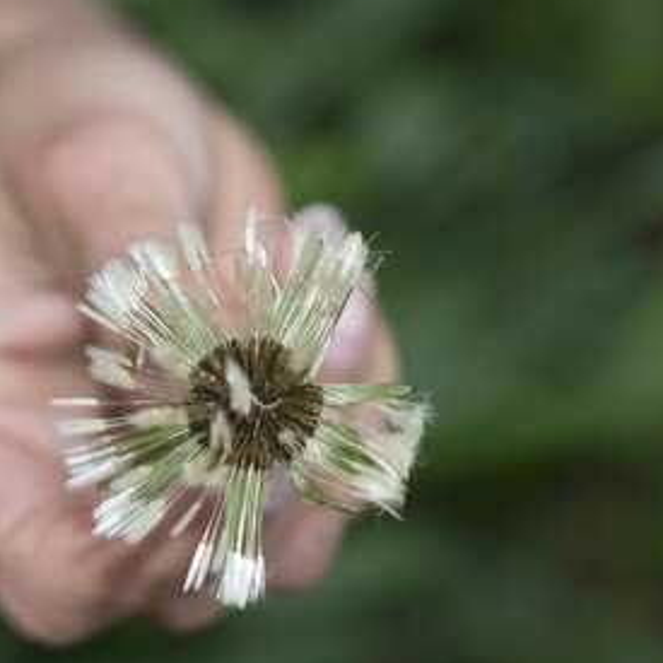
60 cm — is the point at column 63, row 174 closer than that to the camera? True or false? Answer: true
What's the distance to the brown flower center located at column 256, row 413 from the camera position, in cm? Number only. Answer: 21.5
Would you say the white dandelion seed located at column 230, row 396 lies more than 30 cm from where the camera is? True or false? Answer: false
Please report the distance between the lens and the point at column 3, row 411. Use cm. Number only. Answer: 24.7
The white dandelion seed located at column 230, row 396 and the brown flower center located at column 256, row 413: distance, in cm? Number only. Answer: 0.4
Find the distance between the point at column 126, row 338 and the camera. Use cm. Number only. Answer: 21.7
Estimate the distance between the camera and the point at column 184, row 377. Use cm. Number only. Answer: 21.5
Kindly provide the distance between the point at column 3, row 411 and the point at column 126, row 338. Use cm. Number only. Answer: 3.4
